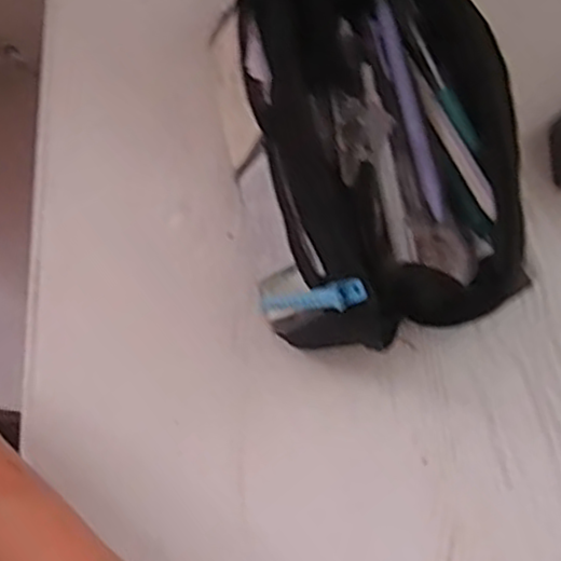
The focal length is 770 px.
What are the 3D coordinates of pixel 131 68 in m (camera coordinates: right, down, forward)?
(-0.090, -0.128, 0.456)

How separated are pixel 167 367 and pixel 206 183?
0.106 m

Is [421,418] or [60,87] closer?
[421,418]

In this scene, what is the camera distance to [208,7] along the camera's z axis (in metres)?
0.472

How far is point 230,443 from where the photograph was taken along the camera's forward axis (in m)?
0.397

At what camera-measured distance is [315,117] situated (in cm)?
39.1

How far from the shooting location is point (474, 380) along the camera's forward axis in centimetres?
41.0

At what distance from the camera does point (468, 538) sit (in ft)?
1.272

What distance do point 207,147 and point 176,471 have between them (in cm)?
18.1

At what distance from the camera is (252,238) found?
0.427m

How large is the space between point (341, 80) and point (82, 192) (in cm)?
15.8

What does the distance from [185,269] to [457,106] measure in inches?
6.98

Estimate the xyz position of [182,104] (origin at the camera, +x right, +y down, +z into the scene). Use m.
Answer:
(-0.058, -0.105, 0.451)

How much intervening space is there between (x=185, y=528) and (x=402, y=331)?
148mm

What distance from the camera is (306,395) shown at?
401mm

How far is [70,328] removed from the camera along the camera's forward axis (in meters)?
0.410

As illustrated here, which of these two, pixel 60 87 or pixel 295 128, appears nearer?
pixel 295 128

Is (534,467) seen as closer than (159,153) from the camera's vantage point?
Yes

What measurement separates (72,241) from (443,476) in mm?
233

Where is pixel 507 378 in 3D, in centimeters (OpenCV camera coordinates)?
(12.0, 5.1, 41.1)

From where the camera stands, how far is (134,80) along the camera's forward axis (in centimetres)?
45.4
